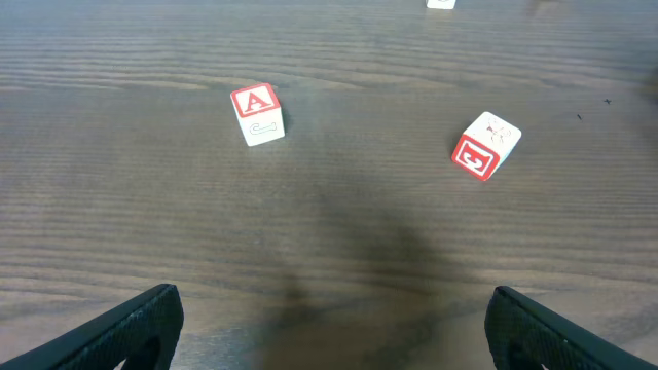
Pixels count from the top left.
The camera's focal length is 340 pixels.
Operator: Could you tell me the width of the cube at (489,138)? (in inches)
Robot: I'd estimate 1.2 inches.
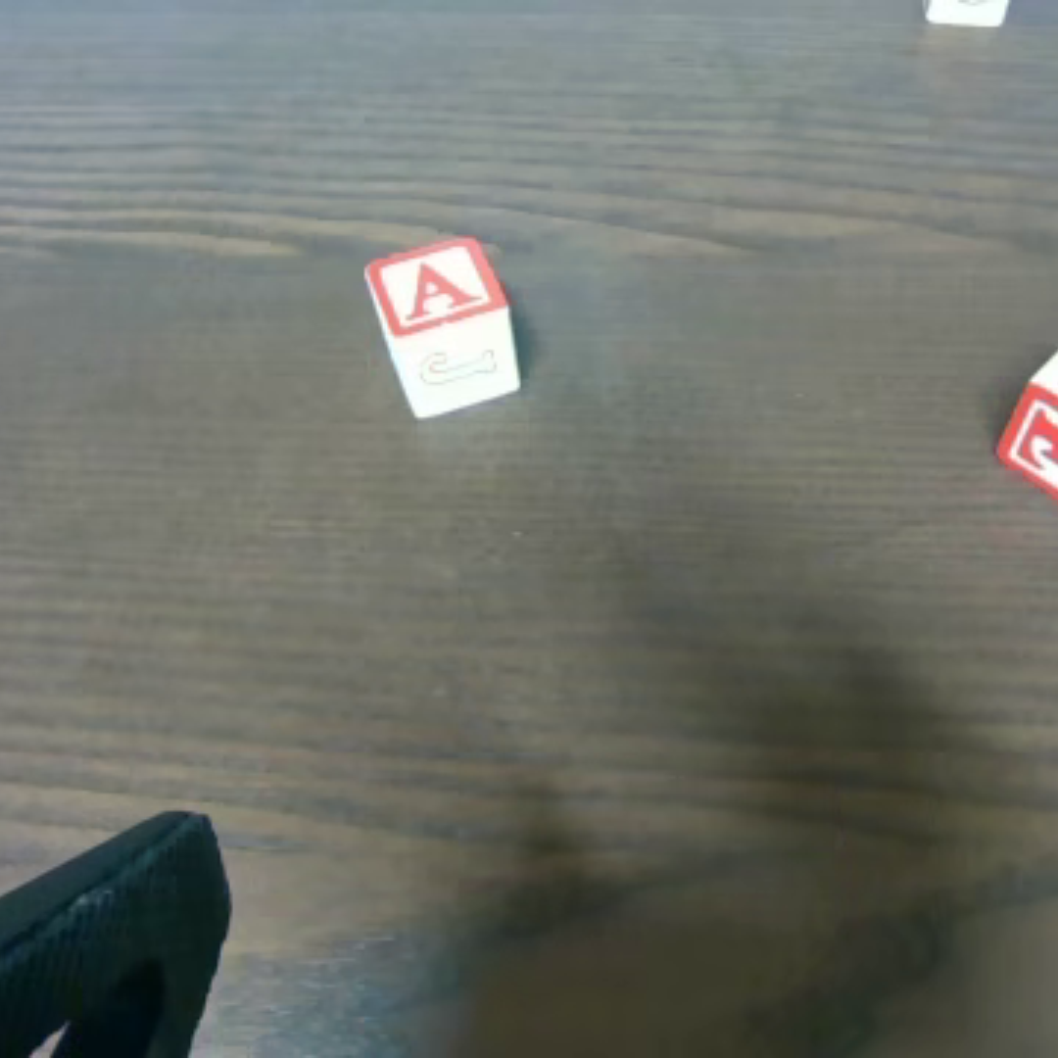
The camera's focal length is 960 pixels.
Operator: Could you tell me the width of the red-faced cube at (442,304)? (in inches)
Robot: I'd estimate 1.2 inches.
